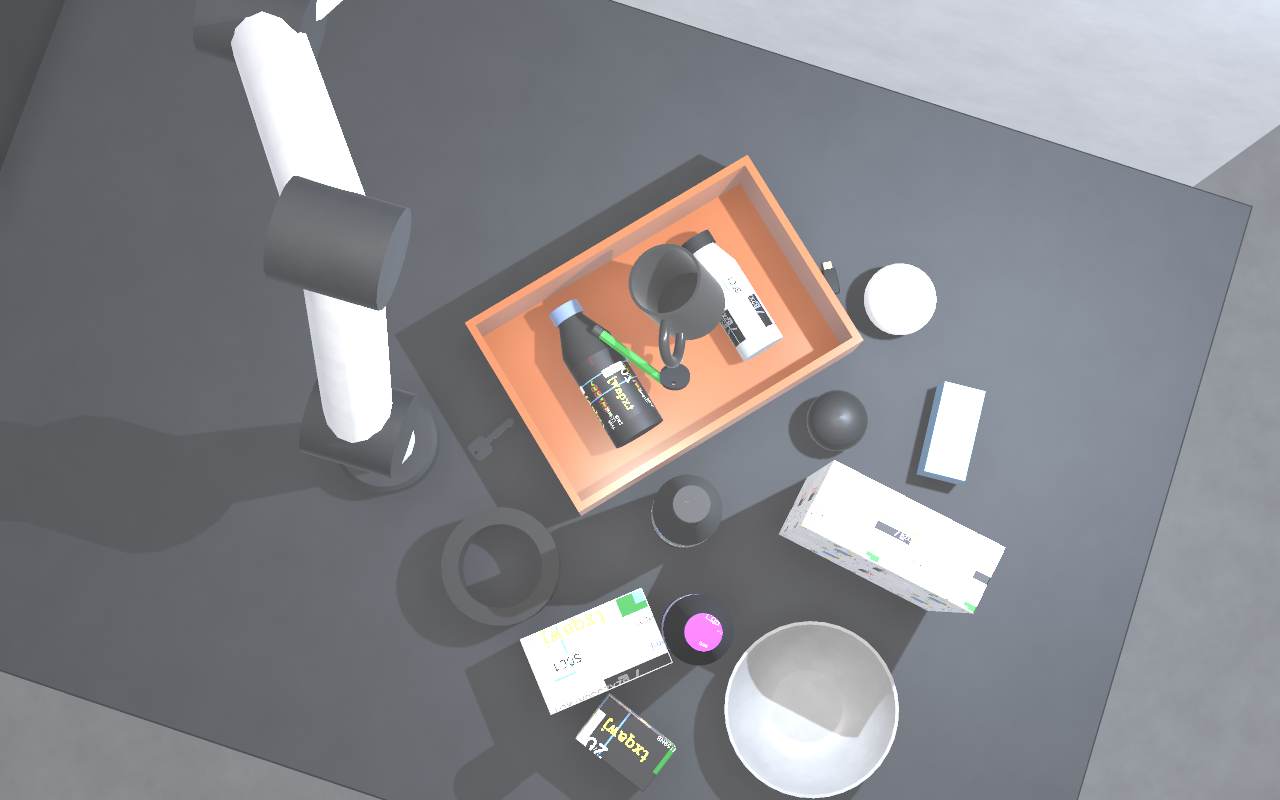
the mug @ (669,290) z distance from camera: 5.2 feet
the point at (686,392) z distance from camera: 5.3 feet
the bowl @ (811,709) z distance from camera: 5.2 feet
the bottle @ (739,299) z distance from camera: 5.2 feet
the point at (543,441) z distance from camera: 5.1 feet
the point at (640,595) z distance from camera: 5.1 feet
